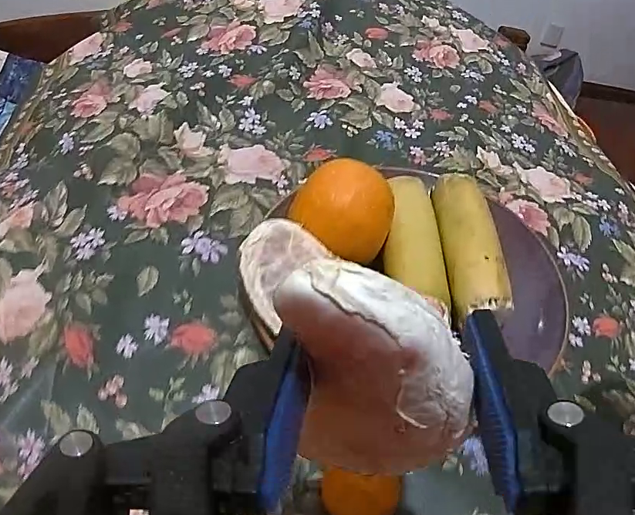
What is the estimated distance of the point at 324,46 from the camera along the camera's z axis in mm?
486

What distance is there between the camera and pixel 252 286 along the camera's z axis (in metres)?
0.24

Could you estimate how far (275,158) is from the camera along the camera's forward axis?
14.43 inches

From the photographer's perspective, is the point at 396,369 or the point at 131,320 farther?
the point at 131,320

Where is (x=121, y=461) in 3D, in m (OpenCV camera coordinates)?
(-0.035, 0.036, 0.072)

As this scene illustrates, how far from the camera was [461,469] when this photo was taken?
8.35 inches

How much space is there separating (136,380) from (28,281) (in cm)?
8.9

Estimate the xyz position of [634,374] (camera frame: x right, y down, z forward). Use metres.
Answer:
(0.198, 0.082, 0.249)

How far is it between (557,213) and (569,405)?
0.32 metres

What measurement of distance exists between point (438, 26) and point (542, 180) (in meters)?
0.29

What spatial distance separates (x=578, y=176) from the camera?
0.41 m

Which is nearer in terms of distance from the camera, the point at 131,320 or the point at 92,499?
the point at 92,499

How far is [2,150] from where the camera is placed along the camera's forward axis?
16.62 inches

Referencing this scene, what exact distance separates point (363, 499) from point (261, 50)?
423mm

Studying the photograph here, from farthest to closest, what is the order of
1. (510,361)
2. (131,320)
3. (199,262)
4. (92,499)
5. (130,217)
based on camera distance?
(130,217) → (199,262) → (131,320) → (510,361) → (92,499)

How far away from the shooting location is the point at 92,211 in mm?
287

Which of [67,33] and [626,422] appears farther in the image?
[67,33]

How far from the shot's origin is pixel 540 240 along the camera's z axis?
0.981 feet

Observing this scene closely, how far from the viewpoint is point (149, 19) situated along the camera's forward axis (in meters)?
0.52

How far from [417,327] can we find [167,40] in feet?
1.67

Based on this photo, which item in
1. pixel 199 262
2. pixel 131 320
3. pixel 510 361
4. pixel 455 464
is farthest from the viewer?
pixel 199 262

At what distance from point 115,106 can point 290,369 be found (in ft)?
1.35

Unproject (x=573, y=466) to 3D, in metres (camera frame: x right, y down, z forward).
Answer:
(0.040, 0.036, 0.064)
